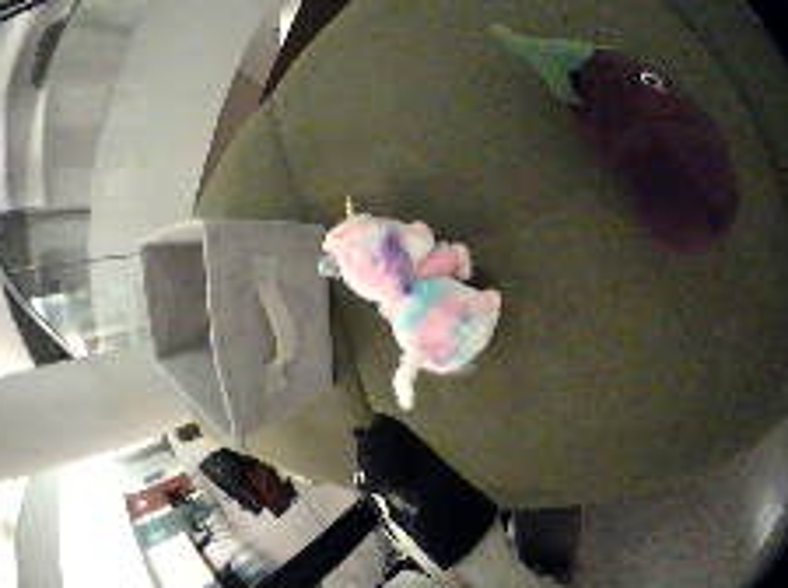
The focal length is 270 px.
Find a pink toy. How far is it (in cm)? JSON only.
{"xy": [443, 320], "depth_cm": 16.6}
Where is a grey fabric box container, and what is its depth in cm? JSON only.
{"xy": [236, 292], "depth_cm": 23.9}
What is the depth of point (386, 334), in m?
0.307
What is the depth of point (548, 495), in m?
0.214
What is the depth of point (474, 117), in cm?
20.6
